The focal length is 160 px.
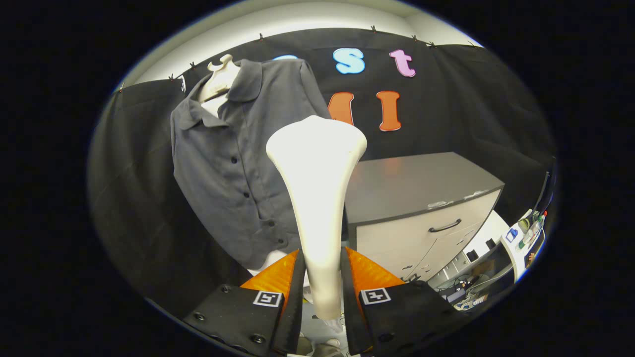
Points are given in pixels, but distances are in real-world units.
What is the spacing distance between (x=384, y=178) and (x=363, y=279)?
1.322 feet

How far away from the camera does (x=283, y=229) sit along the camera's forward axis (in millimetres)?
412

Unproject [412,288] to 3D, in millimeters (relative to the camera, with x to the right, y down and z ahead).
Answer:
(50, 65, 61)

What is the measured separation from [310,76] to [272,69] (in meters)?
0.090

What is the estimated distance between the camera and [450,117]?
36.64 inches

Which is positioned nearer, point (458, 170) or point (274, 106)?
point (274, 106)

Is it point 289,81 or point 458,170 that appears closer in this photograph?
point 289,81

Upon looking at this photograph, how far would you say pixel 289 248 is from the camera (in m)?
0.429

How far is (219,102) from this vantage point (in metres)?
0.271

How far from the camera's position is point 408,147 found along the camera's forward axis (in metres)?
1.100

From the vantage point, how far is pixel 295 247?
1.405 ft

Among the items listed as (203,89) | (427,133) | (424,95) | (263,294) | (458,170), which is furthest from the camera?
(427,133)

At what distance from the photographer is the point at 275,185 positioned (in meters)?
0.370

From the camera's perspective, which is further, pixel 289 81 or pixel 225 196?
pixel 225 196

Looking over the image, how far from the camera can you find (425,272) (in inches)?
22.99

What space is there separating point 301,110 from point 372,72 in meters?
0.907

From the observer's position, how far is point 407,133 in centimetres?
103.7

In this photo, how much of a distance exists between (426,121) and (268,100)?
3.974ft

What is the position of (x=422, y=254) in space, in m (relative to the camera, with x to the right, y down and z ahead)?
(0.351, 0.276, 0.438)

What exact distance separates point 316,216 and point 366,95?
105.9 centimetres

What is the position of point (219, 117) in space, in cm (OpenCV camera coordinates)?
(-23.4, -17.8, 28.8)

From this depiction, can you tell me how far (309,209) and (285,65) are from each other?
35.8 cm

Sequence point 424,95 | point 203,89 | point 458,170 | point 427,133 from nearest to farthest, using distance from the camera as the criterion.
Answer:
point 203,89
point 458,170
point 424,95
point 427,133
